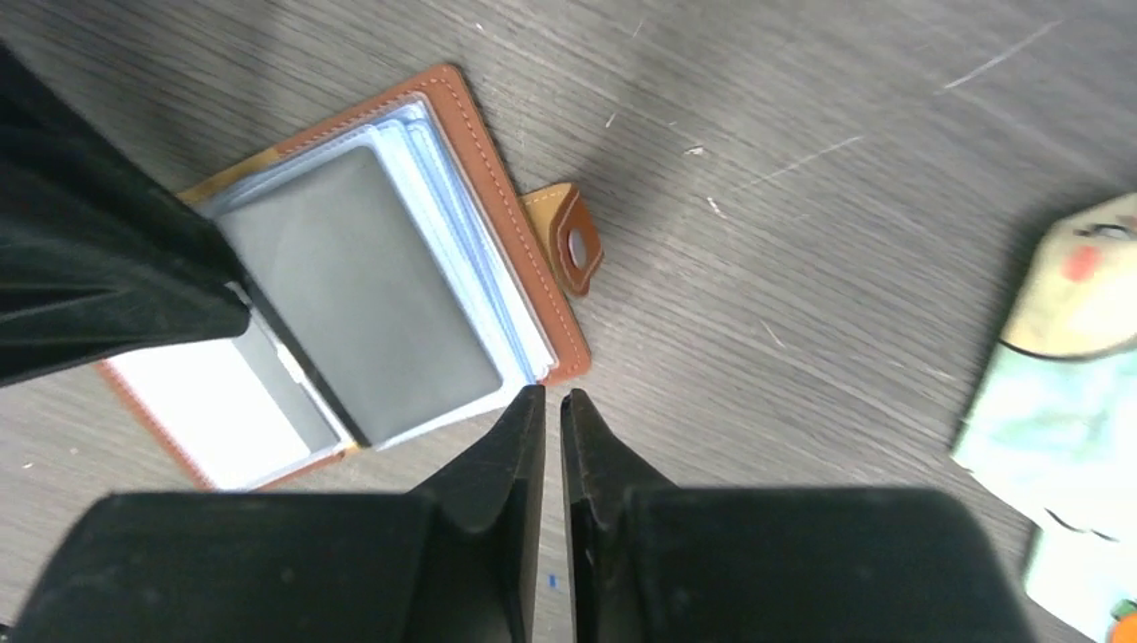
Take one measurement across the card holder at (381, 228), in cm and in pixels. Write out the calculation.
Real size ≈ 10.0 cm
Opposite edges: (273, 146), (415, 434)
Size in the image = √((415 − 273)² + (434 − 146)²) = 321 px
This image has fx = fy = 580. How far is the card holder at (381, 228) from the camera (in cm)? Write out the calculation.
Distance from the camera = focal length × real size ÷ size in the image = 580 × 10.0 ÷ 321 = 18.1 cm
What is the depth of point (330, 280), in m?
0.175
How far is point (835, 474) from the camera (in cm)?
21.2
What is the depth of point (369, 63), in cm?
16.0
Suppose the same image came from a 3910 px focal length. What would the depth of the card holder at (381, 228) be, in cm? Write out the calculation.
Distance from the camera = focal length × real size ÷ size in the image = 3910 × 10.0 ÷ 321 = 121.8 cm
